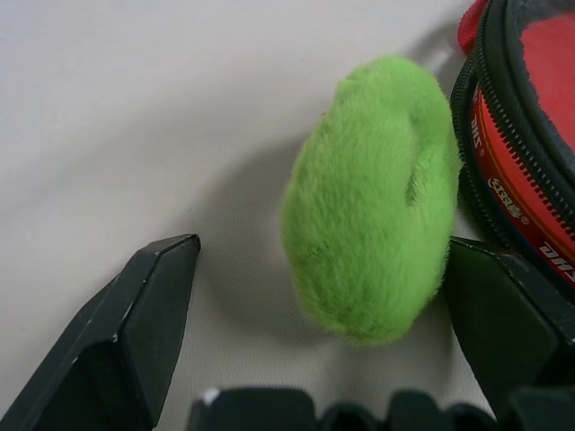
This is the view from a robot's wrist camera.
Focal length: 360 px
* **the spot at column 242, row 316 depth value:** 10cm.
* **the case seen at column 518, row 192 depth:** 9cm.
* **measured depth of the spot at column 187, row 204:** 11cm.
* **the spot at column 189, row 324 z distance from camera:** 9cm.
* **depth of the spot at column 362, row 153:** 7cm.
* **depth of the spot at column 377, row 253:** 7cm.
